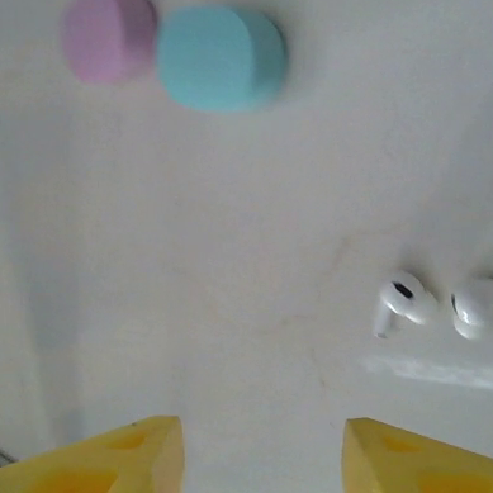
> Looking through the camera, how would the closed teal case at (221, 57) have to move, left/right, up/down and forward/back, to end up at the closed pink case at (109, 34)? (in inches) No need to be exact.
2 inches left, 1 inch up, 2 inches forward
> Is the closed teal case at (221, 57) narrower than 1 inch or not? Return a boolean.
False
